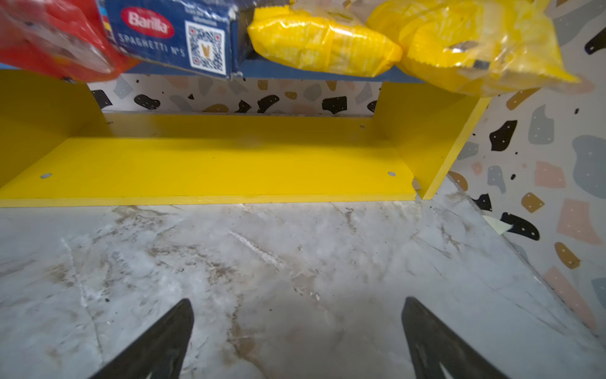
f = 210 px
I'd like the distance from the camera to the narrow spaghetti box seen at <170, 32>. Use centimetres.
approx. 11.0 cm
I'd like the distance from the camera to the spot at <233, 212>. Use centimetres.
approx. 23.9 cm
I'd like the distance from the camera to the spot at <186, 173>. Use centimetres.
approx. 26.8 cm
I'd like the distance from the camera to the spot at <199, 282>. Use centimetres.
approx. 18.2 cm
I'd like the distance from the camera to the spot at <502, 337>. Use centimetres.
approx. 16.4 cm
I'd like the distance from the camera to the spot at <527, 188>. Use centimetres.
approx. 27.2 cm
